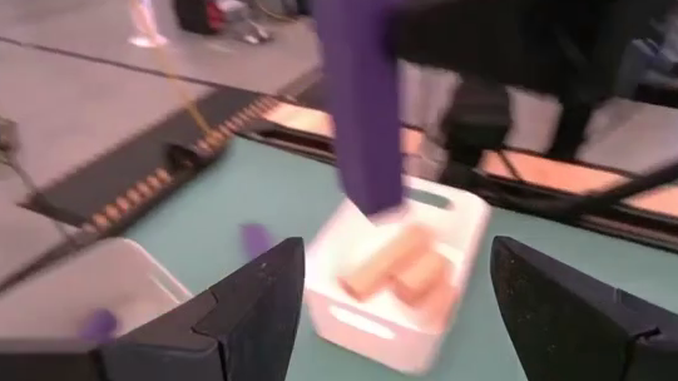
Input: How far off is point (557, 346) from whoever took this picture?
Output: around 0.075 m
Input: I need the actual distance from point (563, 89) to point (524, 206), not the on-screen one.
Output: around 0.436 m
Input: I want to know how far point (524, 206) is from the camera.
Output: around 0.516 m
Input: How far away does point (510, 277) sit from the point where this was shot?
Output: around 0.093 m
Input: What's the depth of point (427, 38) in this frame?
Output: around 0.100 m
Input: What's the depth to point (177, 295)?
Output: around 0.365 m
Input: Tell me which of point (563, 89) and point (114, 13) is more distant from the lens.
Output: point (114, 13)
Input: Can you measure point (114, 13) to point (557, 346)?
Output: around 5.079 m
